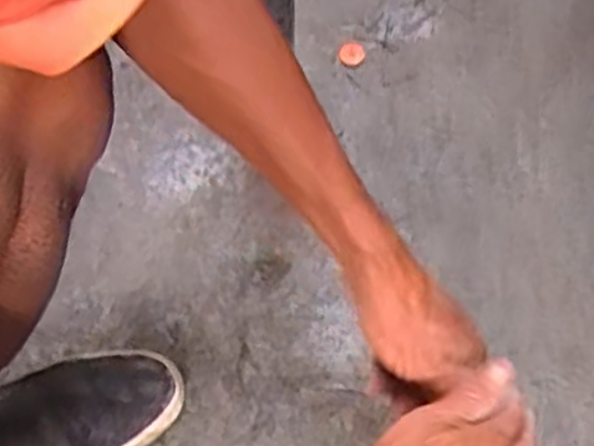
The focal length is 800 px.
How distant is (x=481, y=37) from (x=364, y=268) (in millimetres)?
497

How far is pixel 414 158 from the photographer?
0.82m

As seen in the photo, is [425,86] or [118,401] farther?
[425,86]

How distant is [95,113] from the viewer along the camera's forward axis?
1.409 feet

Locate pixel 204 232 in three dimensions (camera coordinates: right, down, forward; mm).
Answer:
(-87, 9, 776)

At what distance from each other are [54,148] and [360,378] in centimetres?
36.6

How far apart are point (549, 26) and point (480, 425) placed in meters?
0.57

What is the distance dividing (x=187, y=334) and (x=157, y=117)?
0.801ft

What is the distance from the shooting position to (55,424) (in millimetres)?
629

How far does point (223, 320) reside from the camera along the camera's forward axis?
0.73m

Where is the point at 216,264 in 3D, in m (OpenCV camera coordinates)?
(-0.074, 0.039, 0.758)

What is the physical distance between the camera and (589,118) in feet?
2.71

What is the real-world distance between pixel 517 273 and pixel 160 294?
1.091 feet

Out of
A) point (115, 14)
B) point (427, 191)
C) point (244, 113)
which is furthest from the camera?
point (427, 191)

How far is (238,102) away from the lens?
0.45 meters

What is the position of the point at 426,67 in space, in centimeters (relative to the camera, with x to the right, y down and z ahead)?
(14.2, -16.9, 87.2)

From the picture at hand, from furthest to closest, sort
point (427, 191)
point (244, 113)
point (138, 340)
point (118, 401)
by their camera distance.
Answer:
point (427, 191) > point (138, 340) > point (118, 401) > point (244, 113)

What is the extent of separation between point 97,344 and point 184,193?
16.7 cm

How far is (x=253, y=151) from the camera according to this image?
475 millimetres

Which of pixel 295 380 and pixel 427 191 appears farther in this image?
pixel 427 191

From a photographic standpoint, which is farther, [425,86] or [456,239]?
[425,86]

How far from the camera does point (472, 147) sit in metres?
0.81

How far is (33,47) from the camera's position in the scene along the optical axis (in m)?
0.35
